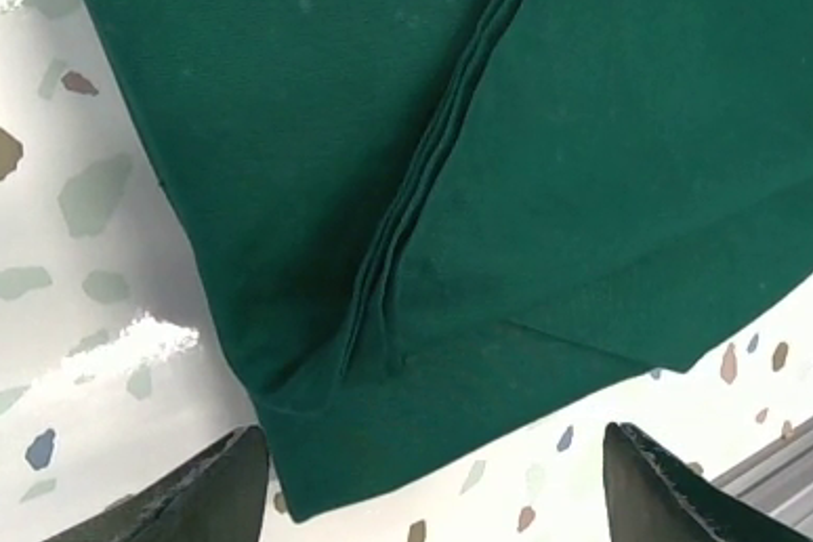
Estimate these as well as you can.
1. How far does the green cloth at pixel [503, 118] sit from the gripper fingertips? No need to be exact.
Close to 0.10 meters.
